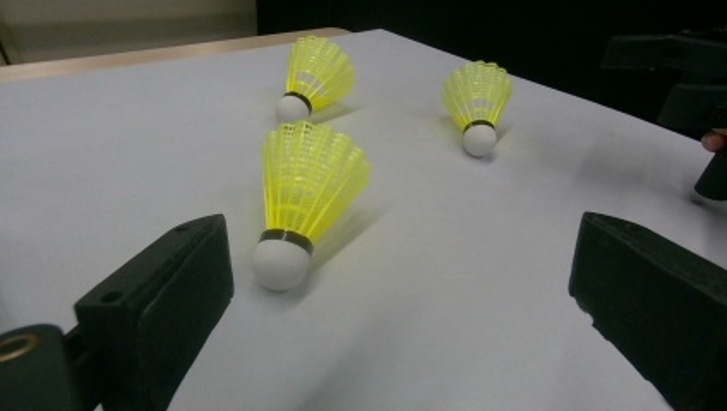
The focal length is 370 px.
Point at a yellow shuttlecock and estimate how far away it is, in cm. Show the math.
Pixel: (477, 84)
Opposite edges: (442, 97), (500, 114)
Span in pixels = √((500 - 442)² + (114 - 97)²) = 60 px
Actual span ≈ 5.5 cm
Distance from the camera = focal length × actual span / span in pixels = 370 × 5.5 / 60 = 33.9 cm
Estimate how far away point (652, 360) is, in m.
0.070
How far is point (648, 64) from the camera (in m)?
0.296
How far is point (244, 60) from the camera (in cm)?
41.3
